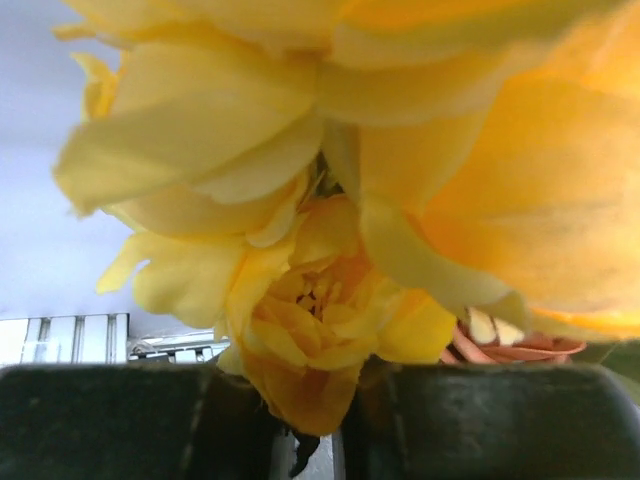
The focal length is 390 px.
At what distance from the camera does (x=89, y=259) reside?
0.363 m

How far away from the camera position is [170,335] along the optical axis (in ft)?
1.462

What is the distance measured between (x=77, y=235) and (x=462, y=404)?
1.249ft

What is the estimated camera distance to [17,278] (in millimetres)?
355

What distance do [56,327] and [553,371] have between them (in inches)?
18.20

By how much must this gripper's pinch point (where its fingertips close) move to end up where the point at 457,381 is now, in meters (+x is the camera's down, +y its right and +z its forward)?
(-0.008, 0.015, -0.113)

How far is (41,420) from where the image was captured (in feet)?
0.102

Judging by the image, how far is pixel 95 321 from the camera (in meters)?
0.408

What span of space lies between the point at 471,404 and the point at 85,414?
0.032m

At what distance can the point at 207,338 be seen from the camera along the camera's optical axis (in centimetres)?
45.3

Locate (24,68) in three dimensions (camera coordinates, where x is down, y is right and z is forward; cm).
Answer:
(-10.9, -18.5, 24.4)

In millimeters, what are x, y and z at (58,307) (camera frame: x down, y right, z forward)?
(68, -264, 393)

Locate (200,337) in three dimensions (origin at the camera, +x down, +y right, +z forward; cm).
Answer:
(11.2, -13.7, 45.4)

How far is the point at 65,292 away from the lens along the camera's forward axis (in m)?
0.382

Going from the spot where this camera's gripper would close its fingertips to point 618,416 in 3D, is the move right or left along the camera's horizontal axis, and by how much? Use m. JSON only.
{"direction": "right", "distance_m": 0.026}

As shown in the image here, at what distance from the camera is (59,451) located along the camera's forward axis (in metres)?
0.030

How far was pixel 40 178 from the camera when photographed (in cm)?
29.7

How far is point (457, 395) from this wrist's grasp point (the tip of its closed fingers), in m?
0.114

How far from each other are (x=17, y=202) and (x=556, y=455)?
0.379m
